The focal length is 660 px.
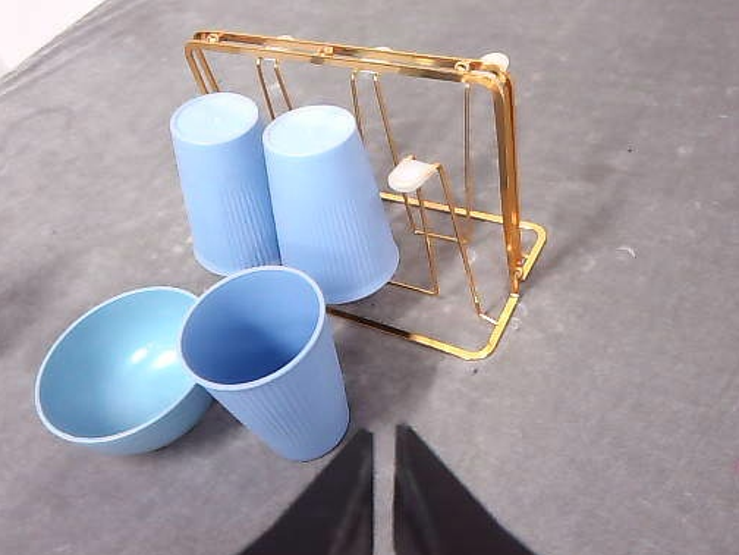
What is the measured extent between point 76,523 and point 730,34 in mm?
661

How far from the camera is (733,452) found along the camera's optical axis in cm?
35.7

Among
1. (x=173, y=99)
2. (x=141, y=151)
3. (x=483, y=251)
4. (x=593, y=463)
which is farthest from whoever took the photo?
(x=173, y=99)

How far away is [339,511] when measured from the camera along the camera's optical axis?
0.089 metres

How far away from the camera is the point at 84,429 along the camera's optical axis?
0.432 meters

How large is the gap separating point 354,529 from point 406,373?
35.3 cm

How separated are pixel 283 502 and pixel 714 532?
23.7 cm

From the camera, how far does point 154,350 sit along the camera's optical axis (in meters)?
0.480

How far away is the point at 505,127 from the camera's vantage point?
36.1 cm

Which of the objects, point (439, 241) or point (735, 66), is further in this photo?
point (735, 66)

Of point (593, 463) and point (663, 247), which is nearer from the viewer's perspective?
point (593, 463)

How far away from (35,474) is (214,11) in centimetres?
64.8

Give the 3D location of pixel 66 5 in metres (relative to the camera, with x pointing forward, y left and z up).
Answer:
(1.261, 0.564, 0.507)

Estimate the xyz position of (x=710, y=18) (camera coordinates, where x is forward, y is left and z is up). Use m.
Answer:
(0.626, -0.321, 0.244)

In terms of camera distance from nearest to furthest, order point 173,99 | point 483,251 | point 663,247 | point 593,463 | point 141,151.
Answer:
point 593,463 < point 663,247 < point 483,251 < point 141,151 < point 173,99

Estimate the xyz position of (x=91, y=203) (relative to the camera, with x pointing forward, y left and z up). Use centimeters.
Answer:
(65.6, 27.1, 7.2)

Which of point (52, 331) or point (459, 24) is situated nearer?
point (52, 331)

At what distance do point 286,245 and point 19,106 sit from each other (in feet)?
1.899

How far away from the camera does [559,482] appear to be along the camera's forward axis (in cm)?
36.8

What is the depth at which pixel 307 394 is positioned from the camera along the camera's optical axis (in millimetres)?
351

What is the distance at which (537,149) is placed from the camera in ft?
1.835

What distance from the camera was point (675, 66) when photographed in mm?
589

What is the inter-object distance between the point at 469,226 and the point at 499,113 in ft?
0.541
